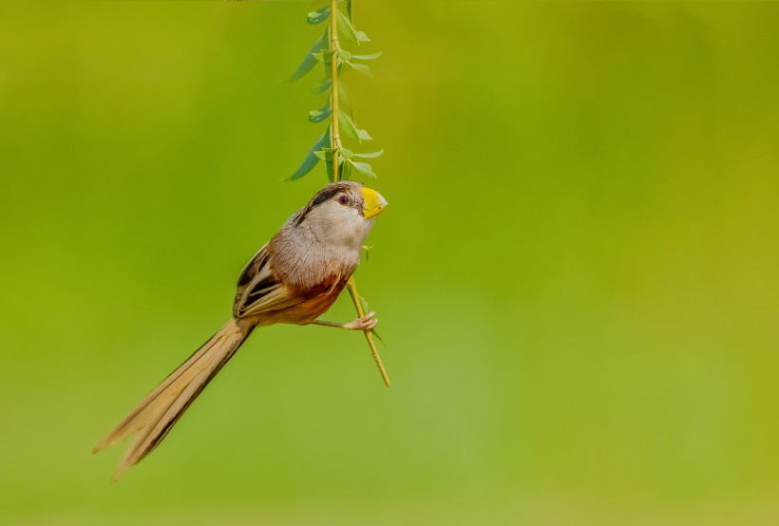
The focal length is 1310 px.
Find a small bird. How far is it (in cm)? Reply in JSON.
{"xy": [266, 300], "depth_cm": 57.8}
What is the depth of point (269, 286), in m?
0.578
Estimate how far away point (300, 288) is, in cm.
57.6
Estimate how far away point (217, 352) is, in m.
0.585
